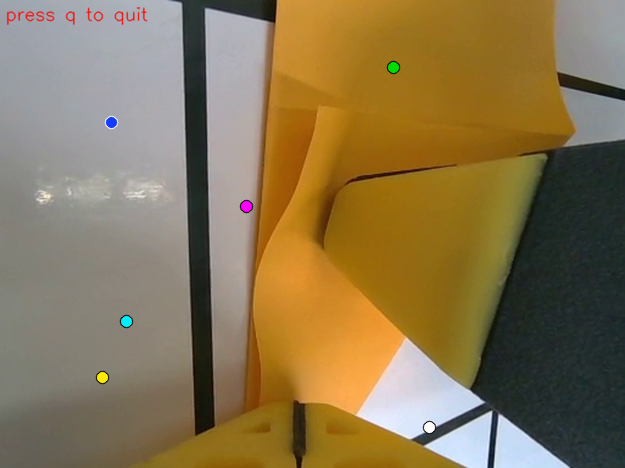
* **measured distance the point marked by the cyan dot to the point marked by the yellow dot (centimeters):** 0.9
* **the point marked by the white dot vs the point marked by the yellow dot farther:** point marked by the white dot
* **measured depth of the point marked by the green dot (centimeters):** 10.6
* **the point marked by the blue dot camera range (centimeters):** 7.1
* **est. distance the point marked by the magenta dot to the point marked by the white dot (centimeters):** 8.5
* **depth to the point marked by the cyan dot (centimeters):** 7.5
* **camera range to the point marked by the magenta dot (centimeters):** 8.7
